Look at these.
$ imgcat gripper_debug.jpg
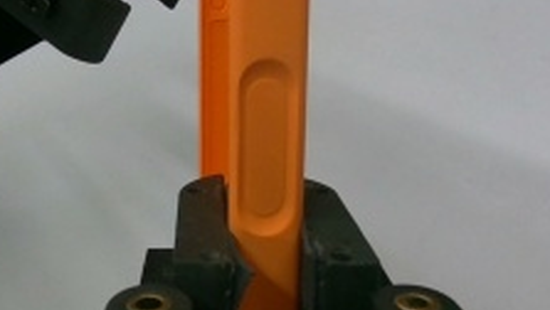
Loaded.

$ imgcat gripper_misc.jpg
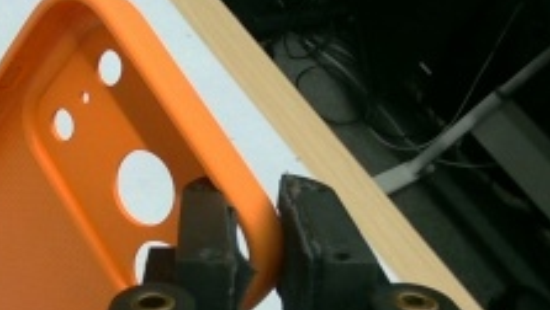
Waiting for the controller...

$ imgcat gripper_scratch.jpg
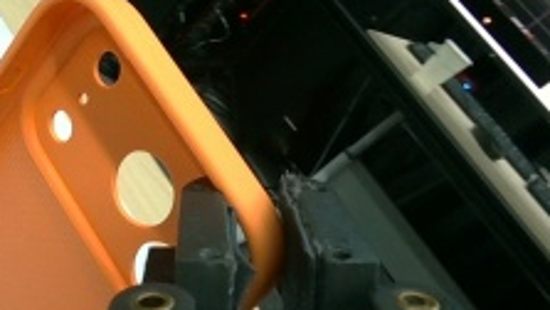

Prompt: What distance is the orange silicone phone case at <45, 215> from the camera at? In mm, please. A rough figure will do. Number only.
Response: 123

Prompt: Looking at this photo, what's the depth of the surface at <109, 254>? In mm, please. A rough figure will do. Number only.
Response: 112

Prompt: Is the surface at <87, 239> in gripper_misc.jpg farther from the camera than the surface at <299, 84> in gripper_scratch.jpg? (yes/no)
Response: No

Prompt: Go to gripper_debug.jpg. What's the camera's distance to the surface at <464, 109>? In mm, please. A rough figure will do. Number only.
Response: 280

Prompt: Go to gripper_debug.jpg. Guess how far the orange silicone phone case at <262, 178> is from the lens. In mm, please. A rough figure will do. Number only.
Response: 86

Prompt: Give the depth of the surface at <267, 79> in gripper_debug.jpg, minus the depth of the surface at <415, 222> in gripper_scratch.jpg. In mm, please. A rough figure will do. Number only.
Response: -1662

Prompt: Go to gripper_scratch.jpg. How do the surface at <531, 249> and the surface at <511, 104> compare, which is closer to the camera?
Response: surface at <531, 249>

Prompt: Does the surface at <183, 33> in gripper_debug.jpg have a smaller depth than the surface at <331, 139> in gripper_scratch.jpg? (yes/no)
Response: Yes

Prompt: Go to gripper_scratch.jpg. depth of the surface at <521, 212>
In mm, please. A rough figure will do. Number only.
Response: 1037

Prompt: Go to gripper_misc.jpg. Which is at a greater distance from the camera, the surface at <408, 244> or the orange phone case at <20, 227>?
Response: surface at <408, 244>

